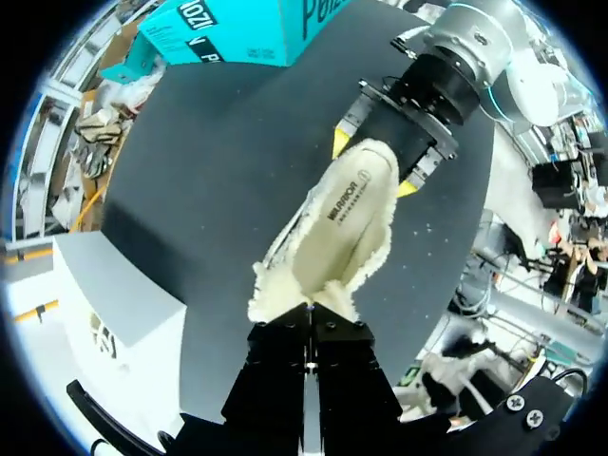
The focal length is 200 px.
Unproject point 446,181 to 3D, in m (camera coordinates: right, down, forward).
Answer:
(0.211, -0.080, 0.251)

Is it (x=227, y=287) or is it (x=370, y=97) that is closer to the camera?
(x=370, y=97)

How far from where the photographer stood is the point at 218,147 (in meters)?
0.242

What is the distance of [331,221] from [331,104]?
16.9 centimetres

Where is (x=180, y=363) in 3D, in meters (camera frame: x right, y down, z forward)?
(-0.243, 0.243, 0.260)

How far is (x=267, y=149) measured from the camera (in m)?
0.244

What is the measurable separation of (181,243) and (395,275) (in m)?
0.308

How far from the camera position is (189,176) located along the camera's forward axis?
243 mm

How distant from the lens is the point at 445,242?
0.257m

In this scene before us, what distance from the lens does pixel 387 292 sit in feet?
0.852

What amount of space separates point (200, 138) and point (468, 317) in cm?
124.3

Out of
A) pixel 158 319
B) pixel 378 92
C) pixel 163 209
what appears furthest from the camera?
pixel 163 209

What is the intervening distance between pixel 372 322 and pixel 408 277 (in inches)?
3.23

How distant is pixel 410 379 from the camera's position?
993 millimetres

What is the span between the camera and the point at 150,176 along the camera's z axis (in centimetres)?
24.0

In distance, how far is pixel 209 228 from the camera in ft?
0.816

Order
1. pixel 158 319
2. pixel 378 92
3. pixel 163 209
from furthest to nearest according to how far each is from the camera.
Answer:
1. pixel 163 209
2. pixel 158 319
3. pixel 378 92

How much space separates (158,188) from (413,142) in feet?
1.293

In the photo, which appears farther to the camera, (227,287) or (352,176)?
(227,287)

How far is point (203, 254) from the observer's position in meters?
0.251

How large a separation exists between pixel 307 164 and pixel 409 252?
0.183 m

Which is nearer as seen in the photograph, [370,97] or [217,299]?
[370,97]

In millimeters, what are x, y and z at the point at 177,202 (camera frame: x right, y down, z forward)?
(-194, -45, 245)
